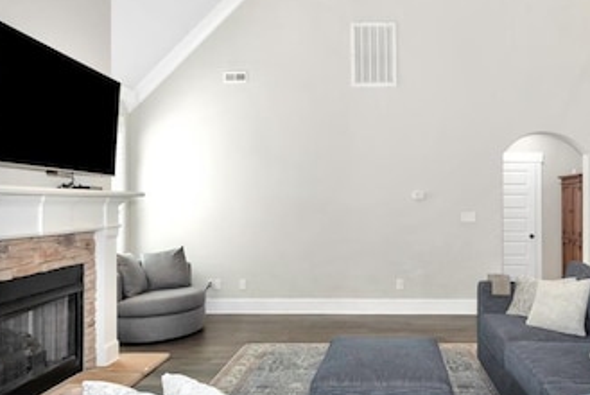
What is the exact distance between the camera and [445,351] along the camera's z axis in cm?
451

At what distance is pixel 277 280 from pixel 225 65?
254 centimetres

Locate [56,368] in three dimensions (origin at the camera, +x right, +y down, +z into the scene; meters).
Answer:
(-1.62, 1.19, 4.05)

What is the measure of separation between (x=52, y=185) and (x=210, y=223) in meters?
2.49

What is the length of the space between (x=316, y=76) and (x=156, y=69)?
181 cm

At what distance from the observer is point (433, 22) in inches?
238

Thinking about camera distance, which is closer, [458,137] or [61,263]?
[61,263]

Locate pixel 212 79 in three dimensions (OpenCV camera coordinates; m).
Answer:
(-0.90, -1.35, 6.43)

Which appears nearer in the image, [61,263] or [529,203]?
[61,263]

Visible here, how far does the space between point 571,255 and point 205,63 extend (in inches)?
216

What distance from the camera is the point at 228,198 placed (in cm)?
644

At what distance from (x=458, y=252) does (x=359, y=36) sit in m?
2.72

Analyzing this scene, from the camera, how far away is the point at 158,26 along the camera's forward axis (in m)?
5.77

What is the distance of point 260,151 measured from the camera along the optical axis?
6361 millimetres

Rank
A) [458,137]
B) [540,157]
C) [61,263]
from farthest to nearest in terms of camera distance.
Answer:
[540,157]
[458,137]
[61,263]

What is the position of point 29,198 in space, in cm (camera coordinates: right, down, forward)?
(-158, 1, 357)

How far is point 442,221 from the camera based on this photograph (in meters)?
6.03

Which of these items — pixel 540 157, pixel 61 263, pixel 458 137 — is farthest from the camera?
pixel 540 157

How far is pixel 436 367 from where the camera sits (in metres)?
2.72

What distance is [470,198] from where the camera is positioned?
5963 millimetres

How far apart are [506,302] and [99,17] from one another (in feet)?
12.6

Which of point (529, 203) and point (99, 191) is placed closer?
point (99, 191)

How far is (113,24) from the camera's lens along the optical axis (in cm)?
532
